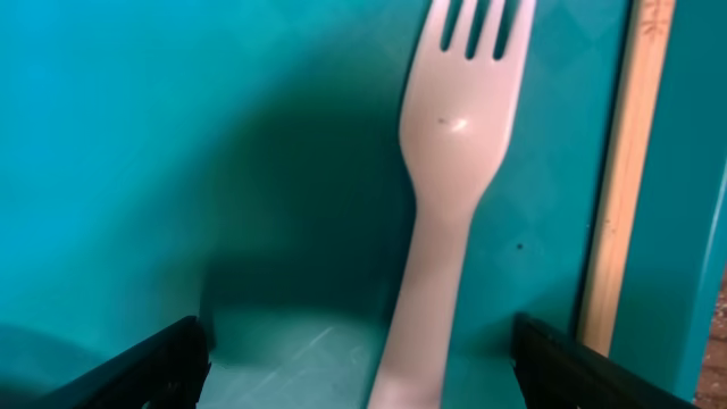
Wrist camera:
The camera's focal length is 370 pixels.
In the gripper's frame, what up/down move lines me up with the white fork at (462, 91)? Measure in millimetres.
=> up: 60 millimetres
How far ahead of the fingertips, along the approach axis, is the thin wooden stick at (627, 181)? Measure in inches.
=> 0.4 inches
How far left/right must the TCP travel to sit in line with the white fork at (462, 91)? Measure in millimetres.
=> right: 23 millimetres
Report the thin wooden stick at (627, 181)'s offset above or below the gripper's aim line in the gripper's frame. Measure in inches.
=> up: 1.6 inches
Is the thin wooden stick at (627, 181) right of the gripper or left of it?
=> right
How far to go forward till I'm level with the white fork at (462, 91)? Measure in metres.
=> 0.014 metres
